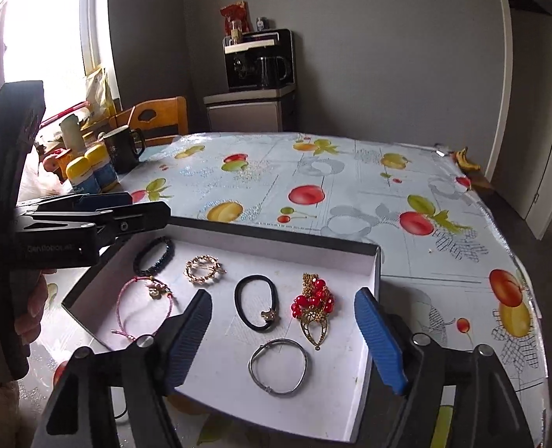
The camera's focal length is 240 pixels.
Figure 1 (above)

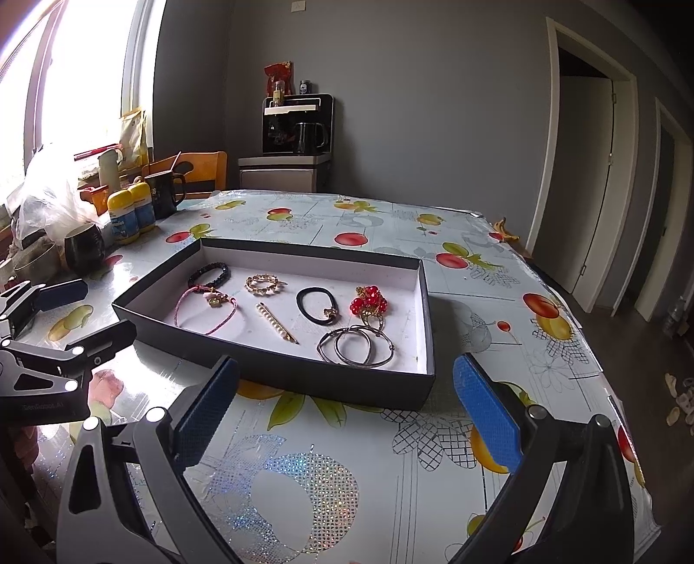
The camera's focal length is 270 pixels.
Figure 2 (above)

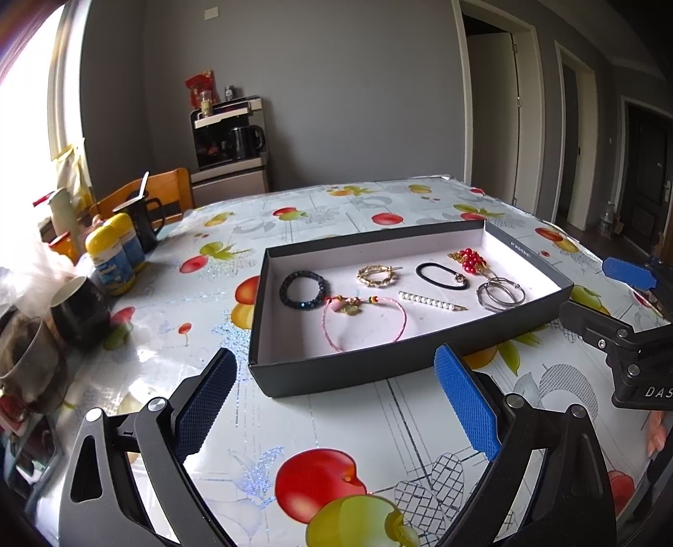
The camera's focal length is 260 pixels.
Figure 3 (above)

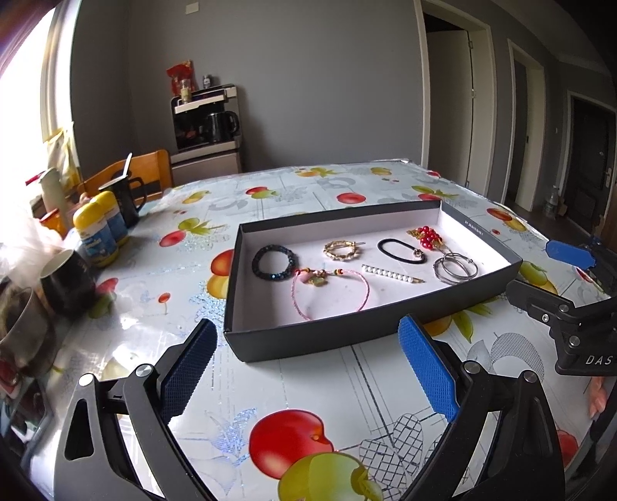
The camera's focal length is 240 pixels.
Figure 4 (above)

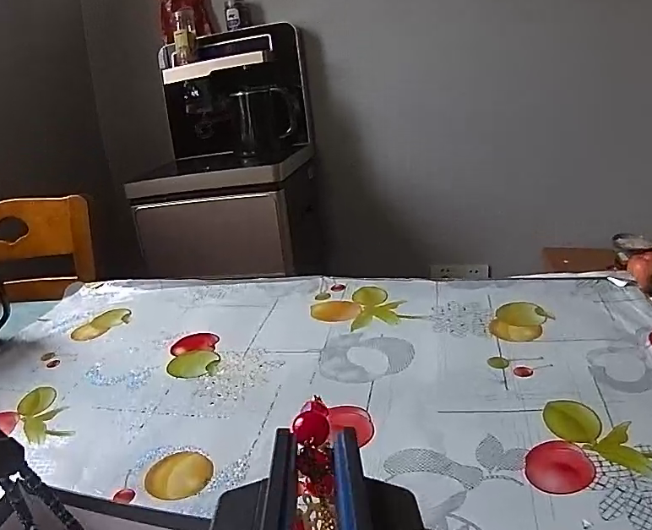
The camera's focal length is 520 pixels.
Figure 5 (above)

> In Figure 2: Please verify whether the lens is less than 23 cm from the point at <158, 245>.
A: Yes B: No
B
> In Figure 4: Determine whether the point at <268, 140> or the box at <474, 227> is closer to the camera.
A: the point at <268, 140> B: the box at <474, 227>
B
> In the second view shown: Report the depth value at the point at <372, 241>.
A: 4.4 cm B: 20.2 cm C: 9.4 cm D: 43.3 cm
D
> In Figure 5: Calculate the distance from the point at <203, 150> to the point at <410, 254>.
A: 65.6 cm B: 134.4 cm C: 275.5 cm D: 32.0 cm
A
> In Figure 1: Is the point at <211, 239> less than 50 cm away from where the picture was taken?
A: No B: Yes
B
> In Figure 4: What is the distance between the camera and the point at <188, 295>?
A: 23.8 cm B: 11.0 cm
A
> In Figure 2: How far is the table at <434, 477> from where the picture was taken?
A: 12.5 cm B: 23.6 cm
A
